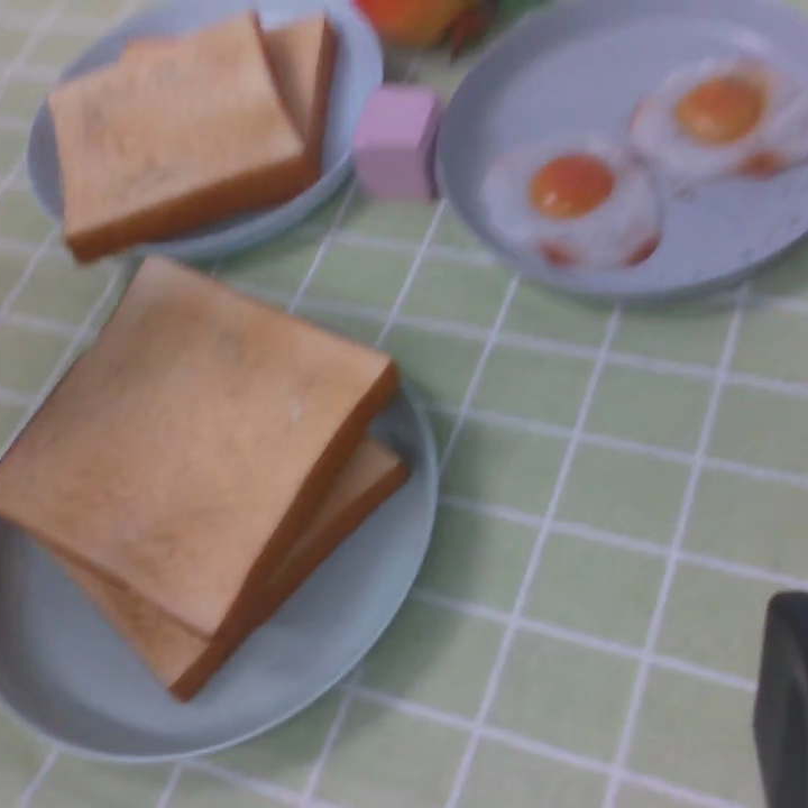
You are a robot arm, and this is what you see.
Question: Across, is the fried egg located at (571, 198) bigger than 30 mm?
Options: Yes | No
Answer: Yes

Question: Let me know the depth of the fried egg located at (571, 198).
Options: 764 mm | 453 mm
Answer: 453 mm

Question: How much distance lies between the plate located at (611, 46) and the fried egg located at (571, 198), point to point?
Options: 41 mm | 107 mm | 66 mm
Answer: 107 mm

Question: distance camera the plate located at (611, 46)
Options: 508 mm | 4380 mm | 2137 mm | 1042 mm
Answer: 508 mm

